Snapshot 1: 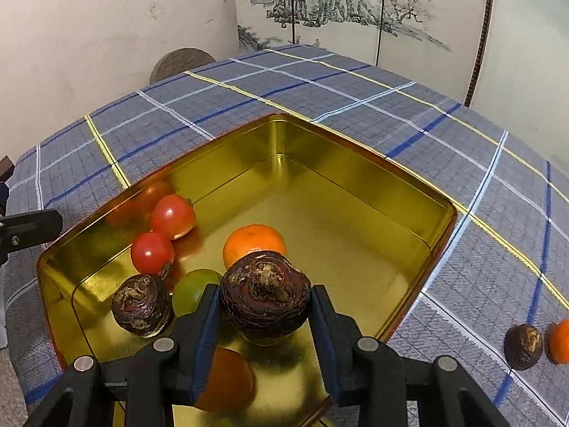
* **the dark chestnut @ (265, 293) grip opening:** 3.4 cm
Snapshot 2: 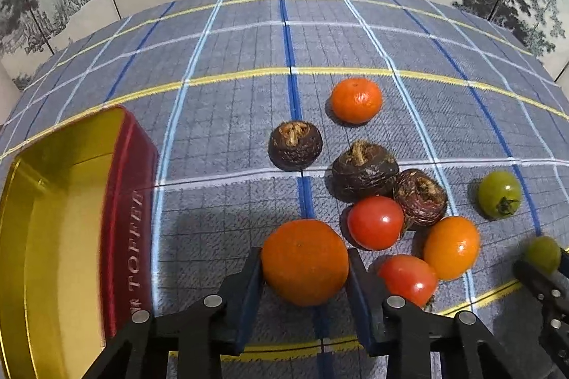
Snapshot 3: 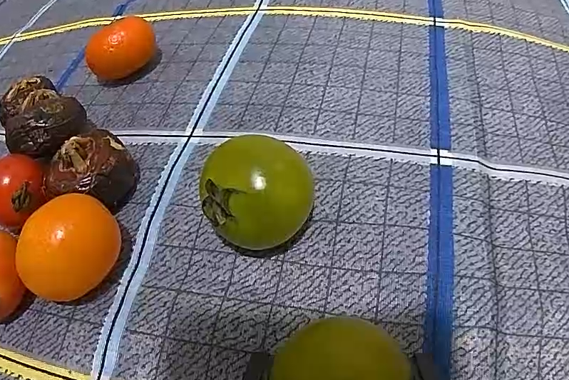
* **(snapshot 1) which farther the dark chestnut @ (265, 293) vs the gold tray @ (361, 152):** the gold tray
